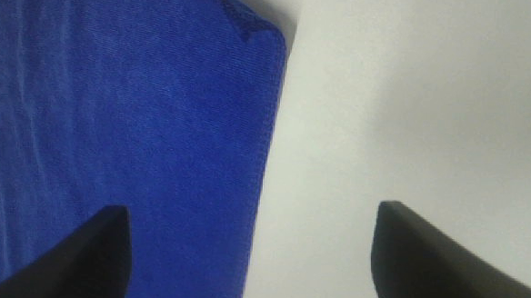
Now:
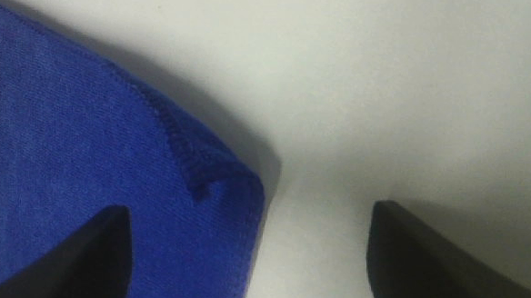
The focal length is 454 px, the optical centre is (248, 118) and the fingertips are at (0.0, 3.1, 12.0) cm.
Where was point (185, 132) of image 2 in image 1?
[233, 4]
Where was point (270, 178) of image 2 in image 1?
[288, 33]
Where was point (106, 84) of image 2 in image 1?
out of view
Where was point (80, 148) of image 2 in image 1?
[152, 41]
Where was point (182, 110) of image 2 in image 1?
out of view
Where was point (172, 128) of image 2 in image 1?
[224, 2]
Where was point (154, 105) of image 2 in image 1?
out of view
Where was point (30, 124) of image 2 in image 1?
[111, 29]
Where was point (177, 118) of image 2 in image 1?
out of view
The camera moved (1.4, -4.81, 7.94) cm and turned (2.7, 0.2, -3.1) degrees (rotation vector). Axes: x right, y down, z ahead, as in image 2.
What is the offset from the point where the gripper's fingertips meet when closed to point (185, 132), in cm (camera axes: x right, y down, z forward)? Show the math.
Same point in image 1: (233, 4)
Lens distortion: small
Corrected for the turn = (233, 4) rotated by (-2.7, -0.2, 3.1) degrees = (237, 26)
Shift in y = 26 - 132 = -106 px
Pixels from centre = 26 - 118 = -92 px
Depth = (focal length * move down - pixels from centre * move ahead) / shift = (454 * (-4.81) - (-92) * 7.94) / (-106) = (-2183.74 - (-730.48)) / (-106) = -1453.26 / (-106) = 13.7 cm
Right of the camera = (x - centre x) * depth / focal length = (185 - 248) * 13.7 / 454 = -1.9 cm
Down from the camera = (y - centre y) * depth / focal length = (132 - 118) * 13.7 / 454 = 0.4 cm
From the fingertips = (right, down, depth) - fingertips = (-1.9, 0.4, 13.7) - (0.0, 3.1, 12.0) = (-1.9, -2.7, 1.7) cm
Between the fingers? no
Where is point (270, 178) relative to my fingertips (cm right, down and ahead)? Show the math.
Same point in image 1: (288, 33)
Lens distortion: small
Corrected for the turn = (288, 33) rotated by (-2.7, -0.2, 3.1) degrees = (290, 57)
Shift in y = 57 - 178 = -121 px
Pixels from centre = 57 - 118 = -61 px
Depth = (focal length * move down - pixels from centre * move ahead) / shift = (454 * (-4.81) - (-61) * 7.94) / (-121) = (-2183.74 - (-484.34)) / (-121) = -1699.4 / (-121) = 14.0 cm
Right of the camera = (x - centre x) * depth / focal length = (270 - 248) * 14.0 / 454 = 0.7 cm
Down from the camera = (y - centre y) * depth / focal length = (178 - 118) * 14.0 / 454 = 1.9 cm
From the fingertips = (right, down, depth) - fingertips = (0.7, 1.9, 14.0) - (0.0, 3.1, 12.0) = (0.7, -1.2, 2.0) cm
Between the fingers? no
